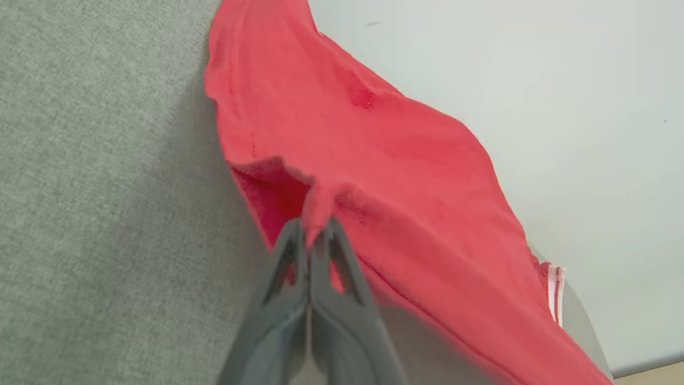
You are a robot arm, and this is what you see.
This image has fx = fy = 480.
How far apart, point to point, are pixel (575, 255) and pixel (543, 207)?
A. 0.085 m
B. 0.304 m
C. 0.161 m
C
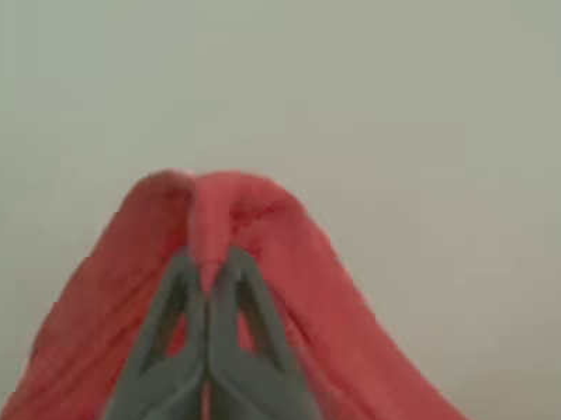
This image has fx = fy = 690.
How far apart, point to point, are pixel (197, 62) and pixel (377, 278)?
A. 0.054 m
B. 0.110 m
B
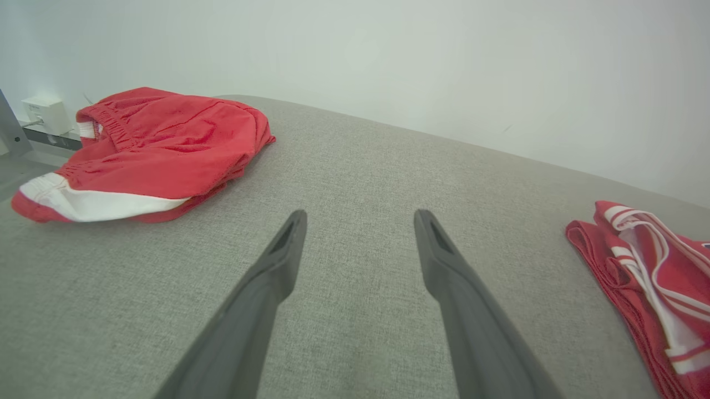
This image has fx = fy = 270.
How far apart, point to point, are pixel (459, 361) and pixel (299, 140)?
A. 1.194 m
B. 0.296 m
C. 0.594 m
B
